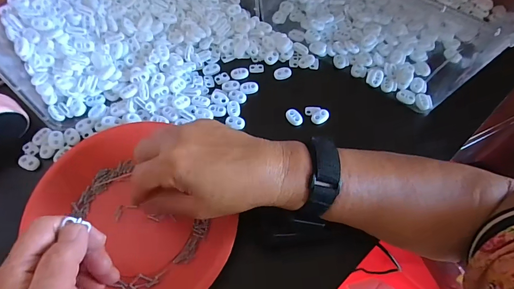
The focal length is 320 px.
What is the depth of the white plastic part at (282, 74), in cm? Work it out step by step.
Edges: (273, 73), (291, 73)
True size ≈ 2.3 cm
Apparent size = 291 − 273 = 18 px
Distance = focal length × true size / apparent size = 320 × 2.3 / 18 = 40.9 cm
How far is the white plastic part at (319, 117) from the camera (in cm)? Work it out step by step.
Edges: (311, 116), (329, 116)
True size ≈ 2.2 cm
Apparent size = 329 − 311 = 18 px
Distance = focal length × true size / apparent size = 320 × 2.2 / 18 = 39.1 cm
